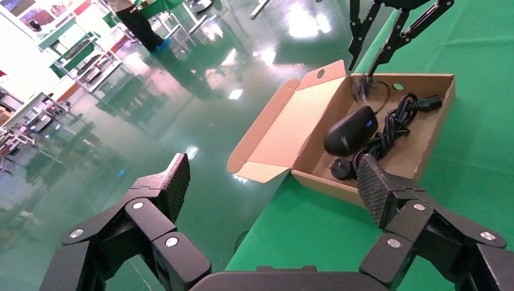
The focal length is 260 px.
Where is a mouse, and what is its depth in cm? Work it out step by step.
Position in the image: (350, 133)
Endpoints: (326, 150), (375, 117)
Apparent span = √((375 − 326)² + (150 − 117)²) = 59 px
True span ≈ 10.5 cm
Depth = focal length × true span ÷ apparent span = 260 × 10.5 ÷ 59 = 46.3 cm
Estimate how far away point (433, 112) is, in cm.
46.0
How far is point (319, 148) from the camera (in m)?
0.52
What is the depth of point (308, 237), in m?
0.46
